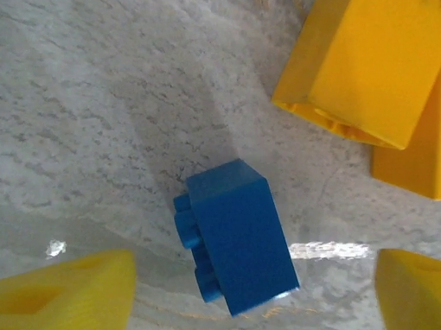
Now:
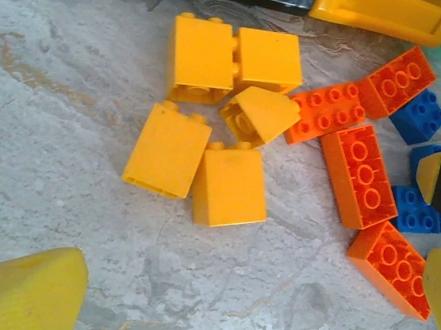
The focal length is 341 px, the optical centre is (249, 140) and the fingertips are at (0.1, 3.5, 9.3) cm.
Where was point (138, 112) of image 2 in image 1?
out of view
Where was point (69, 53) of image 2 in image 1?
out of view
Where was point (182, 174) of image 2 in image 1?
[404, 107]
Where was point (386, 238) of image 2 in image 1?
out of view
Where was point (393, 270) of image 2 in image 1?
out of view
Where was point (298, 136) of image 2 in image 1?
out of view
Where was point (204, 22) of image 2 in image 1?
out of view
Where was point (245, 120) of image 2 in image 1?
out of view
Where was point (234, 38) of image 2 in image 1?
out of view
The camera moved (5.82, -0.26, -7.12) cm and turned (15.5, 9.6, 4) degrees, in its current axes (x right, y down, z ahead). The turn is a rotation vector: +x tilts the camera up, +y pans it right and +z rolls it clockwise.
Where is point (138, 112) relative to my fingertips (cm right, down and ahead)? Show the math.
In image 1: out of view, so can't triangulate
Estimated depth ~ 19.3 cm
Right of the camera = (x - centre x) * depth / focal length = (138 - 249) * 19.3 / 341 = -6.3 cm
Down from the camera = (y - centre y) * depth / focal length = (112 - 140) * 19.3 / 341 = -1.6 cm
Offset = (right, down, depth) - fingertips = (-6.3, -1.6, 19.3) - (0.1, 3.5, 9.3) = (-6.4, -5.1, 10.0) cm
Between the fingers? no
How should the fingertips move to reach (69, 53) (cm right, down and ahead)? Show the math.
In image 1: out of view, so can't triangulate
Estimated depth ~ 18.4 cm
Right of the camera = (x - centre x) * depth / focal length = (69 - 249) * 18.4 / 341 = -9.7 cm
Down from the camera = (y - centre y) * depth / focal length = (53 - 140) * 18.4 / 341 = -4.7 cm
Offset = (right, down, depth) - fingertips = (-9.7, -4.7, 18.4) - (0.1, 3.5, 9.3) = (-9.8, -8.2, 9.1) cm
Between the fingers? no
